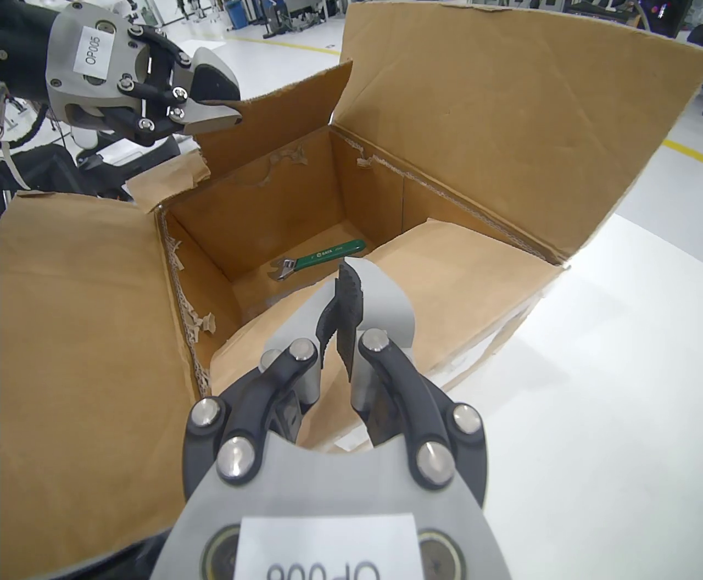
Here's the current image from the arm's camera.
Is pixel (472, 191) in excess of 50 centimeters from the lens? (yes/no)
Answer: no
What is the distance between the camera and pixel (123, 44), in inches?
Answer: 6.1 inches
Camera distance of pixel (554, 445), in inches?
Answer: 9.0 inches
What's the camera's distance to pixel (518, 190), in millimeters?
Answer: 179 millimeters
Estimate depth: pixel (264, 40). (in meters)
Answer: 4.156 meters
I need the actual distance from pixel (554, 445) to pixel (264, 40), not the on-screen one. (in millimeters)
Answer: 5938 millimeters
